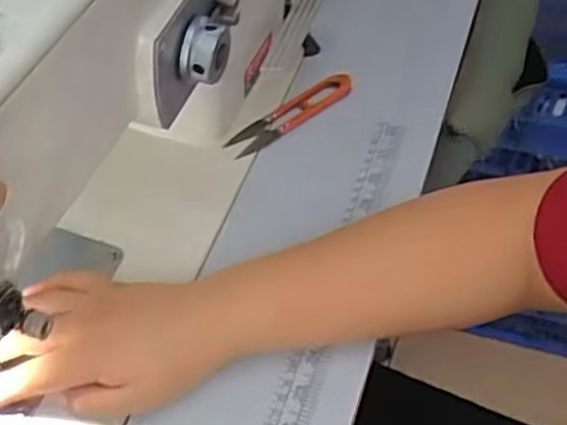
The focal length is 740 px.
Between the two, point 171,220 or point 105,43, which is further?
point 171,220

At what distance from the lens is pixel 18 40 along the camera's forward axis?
29.4cm

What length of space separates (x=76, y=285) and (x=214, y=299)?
0.097 metres

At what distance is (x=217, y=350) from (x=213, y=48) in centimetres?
17.4

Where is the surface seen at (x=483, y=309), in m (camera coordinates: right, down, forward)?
(0.119, 0.058, 0.446)

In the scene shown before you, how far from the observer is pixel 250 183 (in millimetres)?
563

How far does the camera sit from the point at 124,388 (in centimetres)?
41.4

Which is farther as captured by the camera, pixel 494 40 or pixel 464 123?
pixel 494 40

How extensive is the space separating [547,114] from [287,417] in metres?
0.651

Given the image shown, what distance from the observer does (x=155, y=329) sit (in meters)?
0.415

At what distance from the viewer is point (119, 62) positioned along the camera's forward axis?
369 millimetres

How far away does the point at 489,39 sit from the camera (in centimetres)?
67.9

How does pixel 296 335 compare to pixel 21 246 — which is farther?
pixel 296 335

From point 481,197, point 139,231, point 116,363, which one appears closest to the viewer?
point 116,363

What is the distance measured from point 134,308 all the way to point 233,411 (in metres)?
0.088

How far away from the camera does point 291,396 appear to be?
0.446m

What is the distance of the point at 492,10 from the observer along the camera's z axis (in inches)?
27.66

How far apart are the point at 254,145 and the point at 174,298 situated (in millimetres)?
179

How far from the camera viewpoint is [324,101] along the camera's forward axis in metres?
0.596

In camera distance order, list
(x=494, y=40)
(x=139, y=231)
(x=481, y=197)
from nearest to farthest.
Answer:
(x=481, y=197) < (x=139, y=231) < (x=494, y=40)

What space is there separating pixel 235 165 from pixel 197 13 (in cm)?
16.0

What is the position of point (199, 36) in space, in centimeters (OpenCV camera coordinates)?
(-4.8, -10.1, 41.7)

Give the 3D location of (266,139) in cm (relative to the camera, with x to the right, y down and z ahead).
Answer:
(-1.3, -5.7, 57.6)
